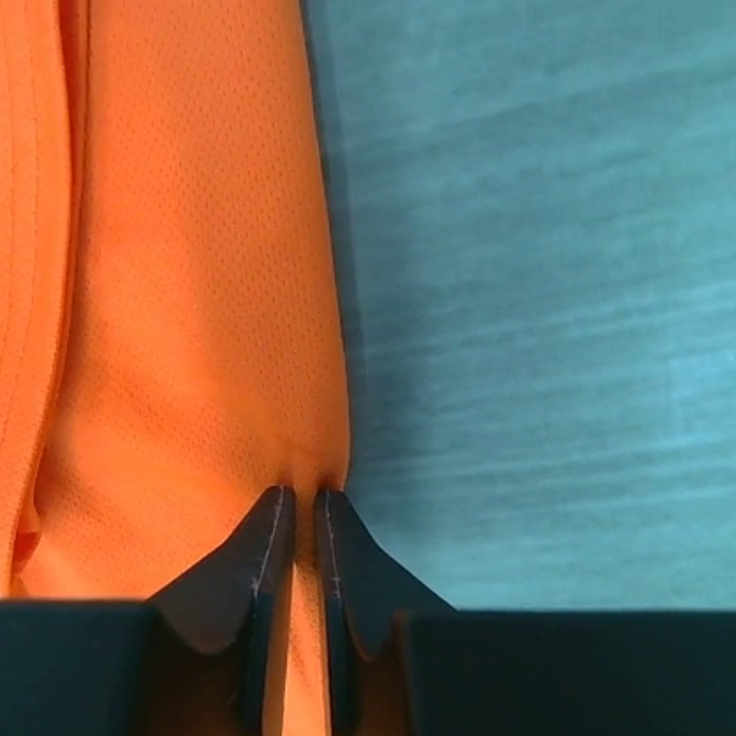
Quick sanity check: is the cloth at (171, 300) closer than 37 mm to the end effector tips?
no
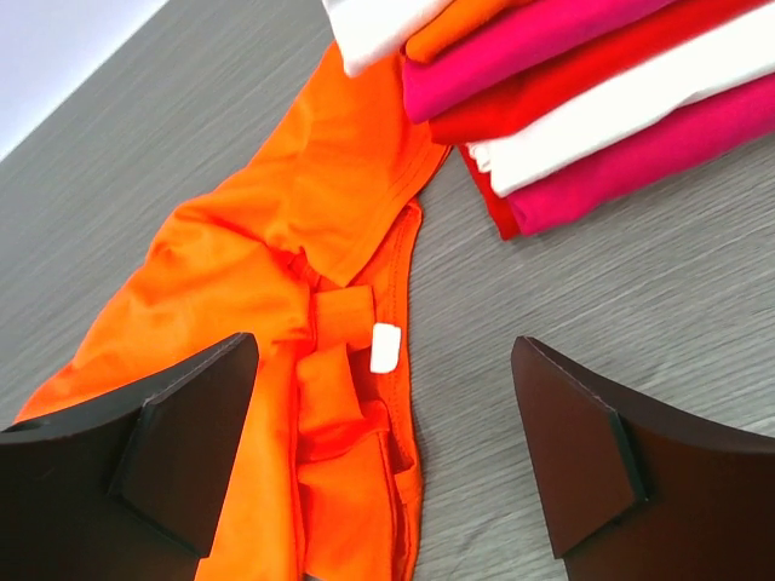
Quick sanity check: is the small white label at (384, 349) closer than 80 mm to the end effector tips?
no
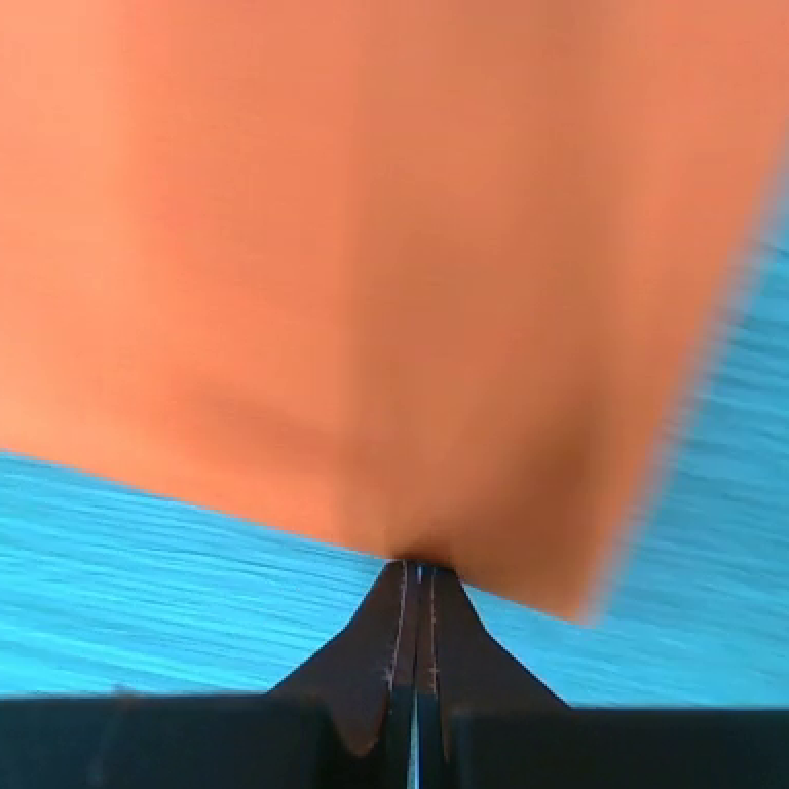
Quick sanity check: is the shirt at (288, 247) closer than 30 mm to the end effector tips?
no
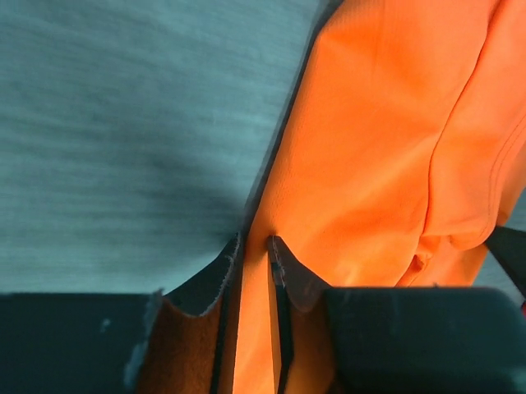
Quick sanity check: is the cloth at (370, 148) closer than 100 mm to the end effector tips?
yes
